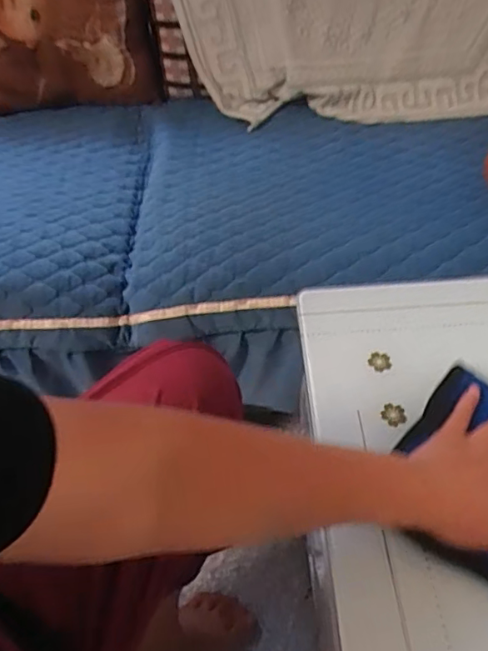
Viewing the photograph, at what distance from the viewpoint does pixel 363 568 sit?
0.482 meters

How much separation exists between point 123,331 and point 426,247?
1.479 feet

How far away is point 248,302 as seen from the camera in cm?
77.6

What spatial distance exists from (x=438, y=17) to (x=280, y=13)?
0.952ft

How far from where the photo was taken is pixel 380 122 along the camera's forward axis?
105.2 centimetres

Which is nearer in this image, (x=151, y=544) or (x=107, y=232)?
(x=151, y=544)

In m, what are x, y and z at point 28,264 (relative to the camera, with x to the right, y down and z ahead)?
(-0.315, -0.091, 0.810)

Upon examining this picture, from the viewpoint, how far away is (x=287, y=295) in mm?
768

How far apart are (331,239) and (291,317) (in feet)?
0.432

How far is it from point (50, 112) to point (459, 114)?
82.3 centimetres

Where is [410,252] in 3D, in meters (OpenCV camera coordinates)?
(0.236, -0.106, 0.777)

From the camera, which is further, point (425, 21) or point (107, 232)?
point (425, 21)

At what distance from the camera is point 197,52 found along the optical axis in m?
1.115

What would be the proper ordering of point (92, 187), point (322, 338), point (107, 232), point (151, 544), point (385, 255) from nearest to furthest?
point (151, 544), point (322, 338), point (385, 255), point (107, 232), point (92, 187)

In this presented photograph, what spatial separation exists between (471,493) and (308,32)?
2.942ft

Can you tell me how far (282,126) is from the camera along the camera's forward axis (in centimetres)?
106.2

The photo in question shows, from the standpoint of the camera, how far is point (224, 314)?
78.4 centimetres

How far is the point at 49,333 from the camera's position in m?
0.792

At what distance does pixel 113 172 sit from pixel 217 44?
348mm

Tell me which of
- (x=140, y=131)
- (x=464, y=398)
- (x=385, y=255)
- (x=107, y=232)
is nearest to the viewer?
(x=464, y=398)

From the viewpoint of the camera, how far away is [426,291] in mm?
690

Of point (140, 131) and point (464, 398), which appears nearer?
point (464, 398)

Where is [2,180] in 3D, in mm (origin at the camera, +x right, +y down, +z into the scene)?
(-420, -255, 956)
